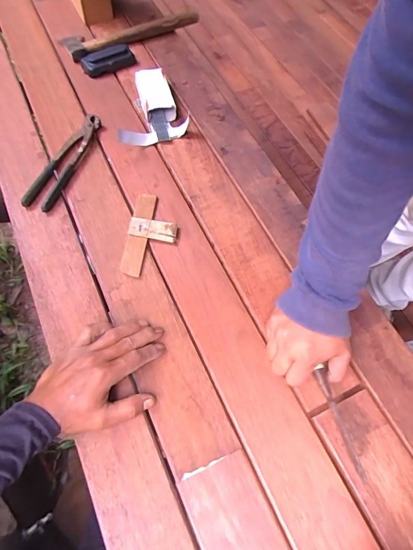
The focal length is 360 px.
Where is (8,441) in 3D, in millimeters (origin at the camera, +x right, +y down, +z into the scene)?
(-206, 173, 371)

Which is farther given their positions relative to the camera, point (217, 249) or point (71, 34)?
point (71, 34)

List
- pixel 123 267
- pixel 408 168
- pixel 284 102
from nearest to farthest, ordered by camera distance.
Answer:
1. pixel 408 168
2. pixel 123 267
3. pixel 284 102

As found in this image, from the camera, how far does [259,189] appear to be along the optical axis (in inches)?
24.44

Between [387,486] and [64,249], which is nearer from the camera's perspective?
[387,486]

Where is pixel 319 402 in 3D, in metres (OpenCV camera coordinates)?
(0.148, 0.167, 0.467)

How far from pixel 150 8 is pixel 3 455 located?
934mm

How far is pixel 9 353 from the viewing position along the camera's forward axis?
1.481 metres

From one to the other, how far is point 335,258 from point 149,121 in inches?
17.91

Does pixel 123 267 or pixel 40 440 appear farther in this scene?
pixel 123 267

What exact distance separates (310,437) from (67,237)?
44.4cm

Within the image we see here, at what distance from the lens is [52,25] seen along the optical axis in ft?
2.501

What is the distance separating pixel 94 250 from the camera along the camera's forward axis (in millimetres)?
545

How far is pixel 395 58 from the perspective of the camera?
24.3 cm

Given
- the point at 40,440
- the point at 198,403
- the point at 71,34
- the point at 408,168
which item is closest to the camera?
the point at 408,168

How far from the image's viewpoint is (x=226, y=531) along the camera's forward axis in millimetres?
398

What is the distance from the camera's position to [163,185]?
0.610 m

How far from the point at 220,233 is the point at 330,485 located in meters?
0.373

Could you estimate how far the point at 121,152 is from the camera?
637 mm

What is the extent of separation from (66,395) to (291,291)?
30.5cm

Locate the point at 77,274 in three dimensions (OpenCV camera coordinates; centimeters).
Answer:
(-18.8, -0.1, 52.2)

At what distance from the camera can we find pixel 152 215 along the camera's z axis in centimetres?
58.5

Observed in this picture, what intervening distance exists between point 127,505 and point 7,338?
4.394 ft
